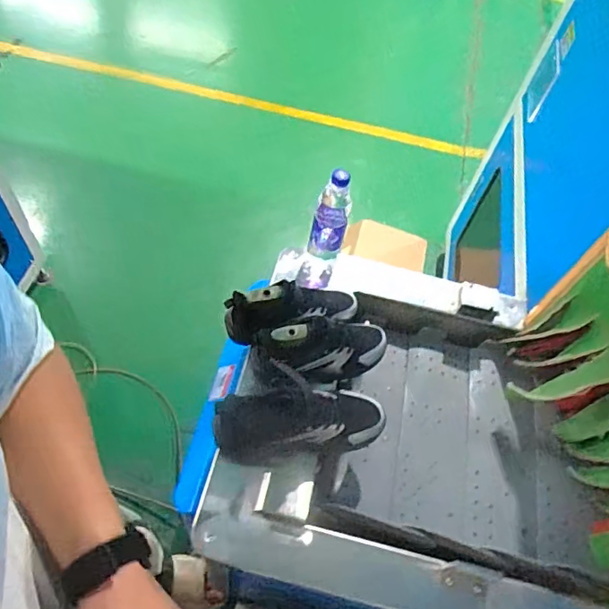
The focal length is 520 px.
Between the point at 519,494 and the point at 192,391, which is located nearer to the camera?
the point at 519,494

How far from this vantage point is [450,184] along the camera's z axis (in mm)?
2305

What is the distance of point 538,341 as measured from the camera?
96.9cm

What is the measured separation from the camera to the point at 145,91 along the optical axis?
2.213 m

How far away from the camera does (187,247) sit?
208.8 cm

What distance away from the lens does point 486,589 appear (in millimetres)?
742

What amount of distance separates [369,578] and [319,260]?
571 millimetres

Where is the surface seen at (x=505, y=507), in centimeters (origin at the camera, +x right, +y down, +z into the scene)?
(33.9, 34.3, 88.6)

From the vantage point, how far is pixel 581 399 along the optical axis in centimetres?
91.0

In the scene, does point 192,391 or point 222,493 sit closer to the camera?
point 222,493

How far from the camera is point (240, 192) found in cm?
215.3

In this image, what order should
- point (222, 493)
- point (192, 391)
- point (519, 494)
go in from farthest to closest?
point (192, 391) → point (519, 494) → point (222, 493)

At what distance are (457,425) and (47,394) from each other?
0.756 metres

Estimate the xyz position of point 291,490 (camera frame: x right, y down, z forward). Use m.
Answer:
(-0.020, 0.279, 0.776)

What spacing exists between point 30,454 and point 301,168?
1.967m

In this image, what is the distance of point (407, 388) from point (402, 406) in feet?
0.135

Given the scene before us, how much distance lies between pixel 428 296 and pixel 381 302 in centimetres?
9.3

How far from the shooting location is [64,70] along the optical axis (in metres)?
2.058

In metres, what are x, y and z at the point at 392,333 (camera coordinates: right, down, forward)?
(0.181, 0.060, 1.078)

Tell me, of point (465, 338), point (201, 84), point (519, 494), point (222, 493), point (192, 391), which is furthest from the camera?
point (201, 84)

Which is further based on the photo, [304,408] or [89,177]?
[89,177]

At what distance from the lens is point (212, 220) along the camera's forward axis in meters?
2.074

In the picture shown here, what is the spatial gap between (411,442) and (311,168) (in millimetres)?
1524
